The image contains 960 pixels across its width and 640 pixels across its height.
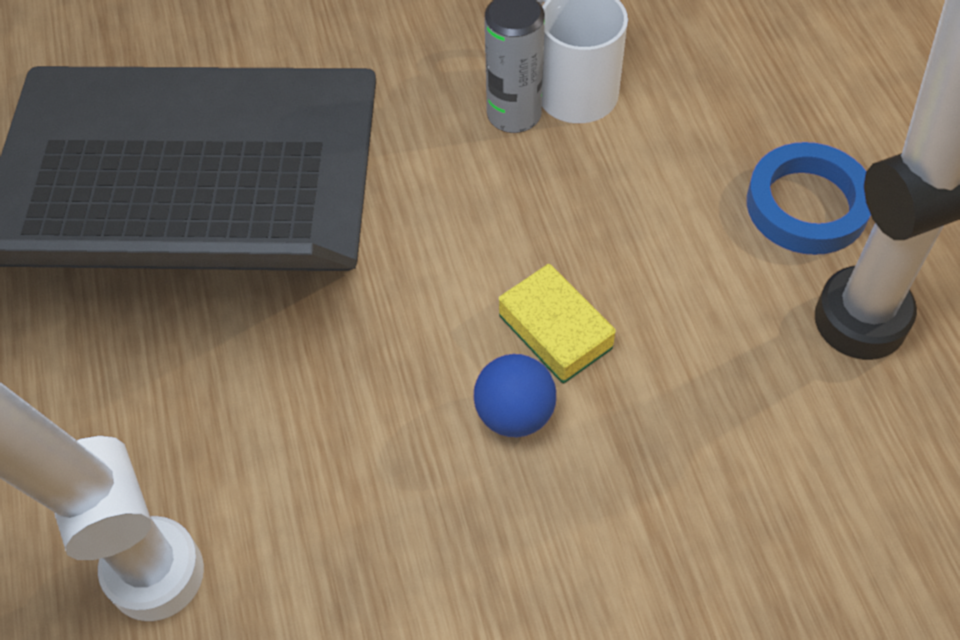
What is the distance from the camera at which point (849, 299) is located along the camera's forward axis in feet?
3.07

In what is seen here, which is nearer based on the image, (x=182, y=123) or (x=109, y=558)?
(x=109, y=558)

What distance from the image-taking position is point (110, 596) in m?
0.83

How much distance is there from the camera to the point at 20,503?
2.982 ft

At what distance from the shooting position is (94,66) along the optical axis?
114.1cm

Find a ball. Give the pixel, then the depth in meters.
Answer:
(514, 395), 0.879 meters

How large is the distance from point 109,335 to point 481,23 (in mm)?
491

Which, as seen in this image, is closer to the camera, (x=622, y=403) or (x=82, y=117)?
(x=622, y=403)

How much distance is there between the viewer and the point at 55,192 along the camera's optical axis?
3.467 feet

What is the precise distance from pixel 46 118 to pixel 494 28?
451mm

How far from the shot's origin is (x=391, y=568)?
2.867 feet

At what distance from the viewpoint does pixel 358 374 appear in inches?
37.94

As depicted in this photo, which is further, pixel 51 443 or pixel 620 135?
pixel 620 135

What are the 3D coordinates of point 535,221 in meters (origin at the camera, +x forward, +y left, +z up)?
(1.044, -0.051, 0.090)

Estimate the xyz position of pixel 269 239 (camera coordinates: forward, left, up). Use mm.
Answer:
(1025, 189, 72)

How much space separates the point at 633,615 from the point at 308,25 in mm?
685

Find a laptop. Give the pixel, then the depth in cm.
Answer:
(187, 168), 106.8 cm

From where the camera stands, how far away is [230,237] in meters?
1.03

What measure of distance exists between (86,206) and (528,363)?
0.45 meters
